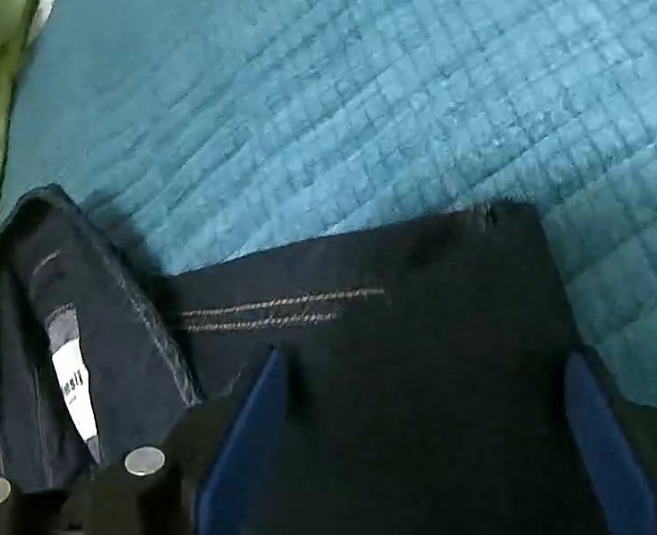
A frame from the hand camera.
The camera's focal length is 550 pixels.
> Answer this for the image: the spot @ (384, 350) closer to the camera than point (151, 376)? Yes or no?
Yes.
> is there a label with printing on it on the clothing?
Yes, a white one on the left.
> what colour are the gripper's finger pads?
They're blue.
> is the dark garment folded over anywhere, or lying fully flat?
It's folded over on the left side, with part of it turned back on itself.
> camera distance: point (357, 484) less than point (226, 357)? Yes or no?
Yes.
